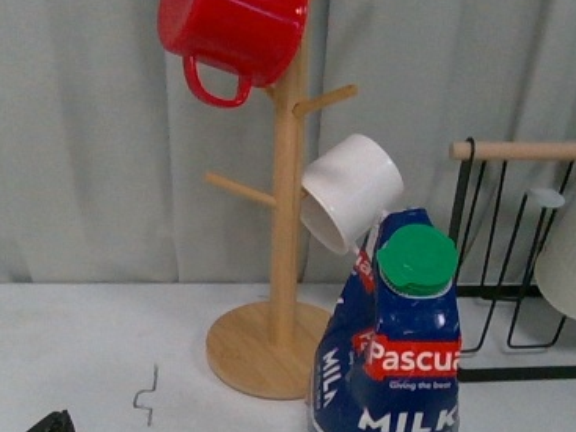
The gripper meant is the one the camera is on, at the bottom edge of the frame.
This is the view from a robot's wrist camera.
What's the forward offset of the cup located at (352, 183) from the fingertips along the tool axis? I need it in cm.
Around 35.9 centimetres
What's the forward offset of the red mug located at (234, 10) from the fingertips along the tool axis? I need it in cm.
Around 30.6 centimetres
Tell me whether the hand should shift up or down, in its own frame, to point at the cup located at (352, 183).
Down
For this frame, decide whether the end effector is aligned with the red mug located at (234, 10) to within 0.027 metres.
Nope
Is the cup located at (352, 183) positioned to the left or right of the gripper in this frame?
Right
